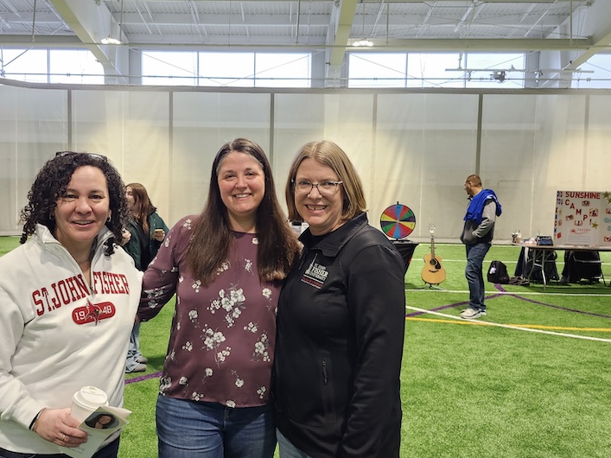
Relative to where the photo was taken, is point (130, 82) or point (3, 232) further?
point (130, 82)

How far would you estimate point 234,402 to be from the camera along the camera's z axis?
155 centimetres

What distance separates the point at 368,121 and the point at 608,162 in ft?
25.6

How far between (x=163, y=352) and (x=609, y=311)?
6.48m

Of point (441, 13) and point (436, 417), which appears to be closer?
point (436, 417)

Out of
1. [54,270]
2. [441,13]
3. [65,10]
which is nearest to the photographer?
[54,270]

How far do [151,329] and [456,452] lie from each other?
3.85 metres

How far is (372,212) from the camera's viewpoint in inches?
641

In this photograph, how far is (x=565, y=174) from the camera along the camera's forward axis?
16325mm

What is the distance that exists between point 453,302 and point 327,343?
6.76m

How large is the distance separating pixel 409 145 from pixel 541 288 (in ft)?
26.5

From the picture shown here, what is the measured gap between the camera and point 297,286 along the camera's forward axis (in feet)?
4.95

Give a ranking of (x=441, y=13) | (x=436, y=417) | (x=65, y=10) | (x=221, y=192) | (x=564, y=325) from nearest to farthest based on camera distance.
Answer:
1. (x=221, y=192)
2. (x=436, y=417)
3. (x=564, y=325)
4. (x=65, y=10)
5. (x=441, y=13)

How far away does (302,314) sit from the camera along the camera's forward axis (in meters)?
1.44

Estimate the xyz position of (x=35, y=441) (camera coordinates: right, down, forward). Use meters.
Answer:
(-0.76, 0.60, 1.32)

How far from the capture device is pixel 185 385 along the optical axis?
1574 mm

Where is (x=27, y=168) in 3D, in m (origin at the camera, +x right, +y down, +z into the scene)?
(-9.25, -1.99, 15.45)

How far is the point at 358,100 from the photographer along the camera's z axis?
16.2m

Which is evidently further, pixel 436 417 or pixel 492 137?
pixel 492 137

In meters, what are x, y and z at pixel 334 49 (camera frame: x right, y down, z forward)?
(0.99, -6.22, 16.84)

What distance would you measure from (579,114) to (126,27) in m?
17.7

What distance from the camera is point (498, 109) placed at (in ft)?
53.3

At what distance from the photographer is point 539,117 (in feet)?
53.4
